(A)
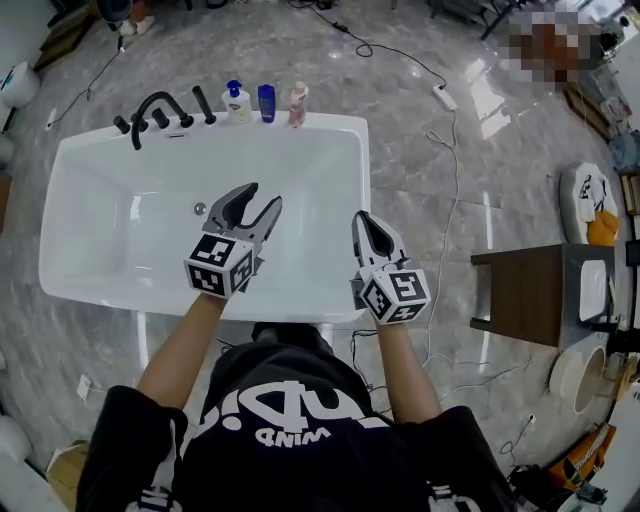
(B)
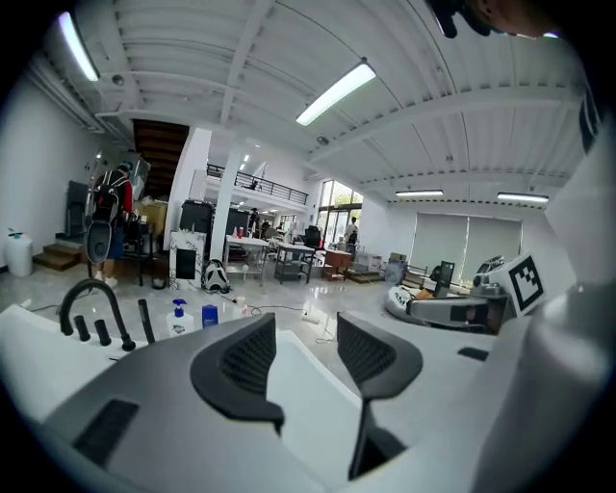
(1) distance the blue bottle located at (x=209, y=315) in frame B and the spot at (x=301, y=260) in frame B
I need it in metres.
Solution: 3.14
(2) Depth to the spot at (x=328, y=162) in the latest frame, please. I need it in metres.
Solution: 3.18
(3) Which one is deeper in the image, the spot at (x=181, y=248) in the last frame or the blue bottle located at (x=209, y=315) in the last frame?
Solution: spot at (x=181, y=248) in the last frame
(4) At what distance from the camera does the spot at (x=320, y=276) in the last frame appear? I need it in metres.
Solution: 3.70
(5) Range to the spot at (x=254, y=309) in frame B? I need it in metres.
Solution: 1.66
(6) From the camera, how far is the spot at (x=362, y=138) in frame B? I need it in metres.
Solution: 1.85
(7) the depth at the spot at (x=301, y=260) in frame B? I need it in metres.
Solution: 3.53
